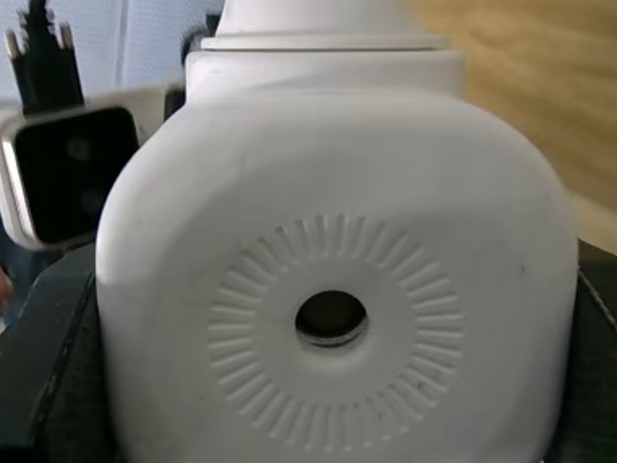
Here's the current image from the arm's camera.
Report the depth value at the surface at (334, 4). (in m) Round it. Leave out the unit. 0.08
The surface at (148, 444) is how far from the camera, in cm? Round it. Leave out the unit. 8
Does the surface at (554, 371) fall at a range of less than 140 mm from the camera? Yes.
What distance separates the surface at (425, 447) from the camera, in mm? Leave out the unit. 81
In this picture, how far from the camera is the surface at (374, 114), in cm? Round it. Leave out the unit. 7
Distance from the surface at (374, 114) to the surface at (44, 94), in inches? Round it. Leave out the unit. 6
